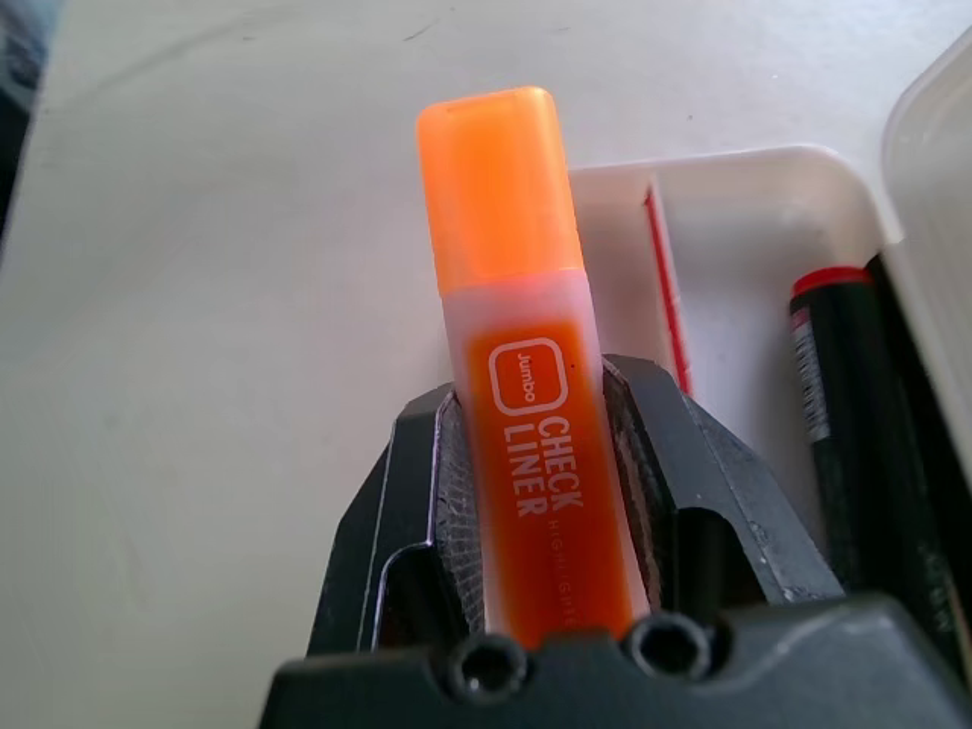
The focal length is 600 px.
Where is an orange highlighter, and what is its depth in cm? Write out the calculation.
Position in the image: (558, 553)
Edge pixels: (455, 383), (599, 356)
Size in pixels = √((599 − 455)² + (383 − 356)²) = 147 px
Physical size ≈ 2.3 cm
Distance from the camera = focal length × physical size ÷ size in pixels = 600 × 2.3 ÷ 147 = 9.4 cm
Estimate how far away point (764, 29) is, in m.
0.195
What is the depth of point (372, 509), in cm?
7.0
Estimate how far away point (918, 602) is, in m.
0.106
